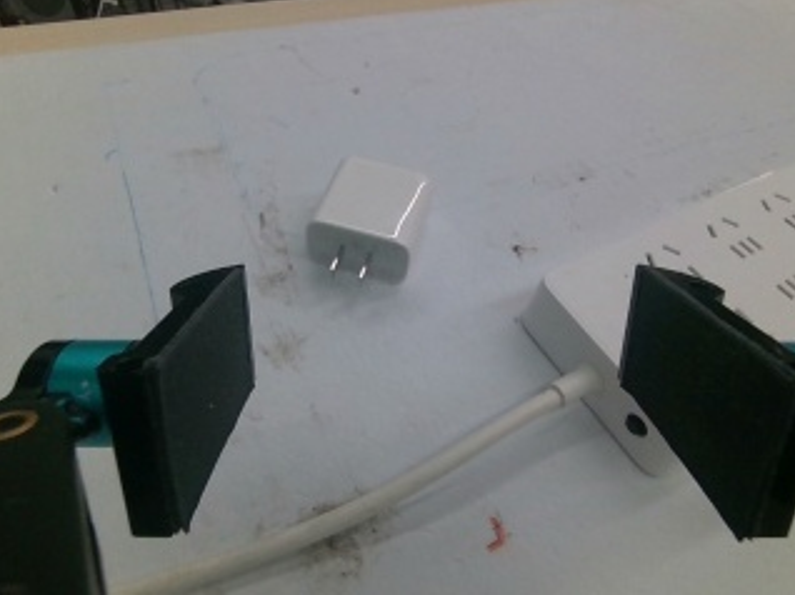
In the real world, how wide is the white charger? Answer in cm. 4.3
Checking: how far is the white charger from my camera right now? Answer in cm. 23.2
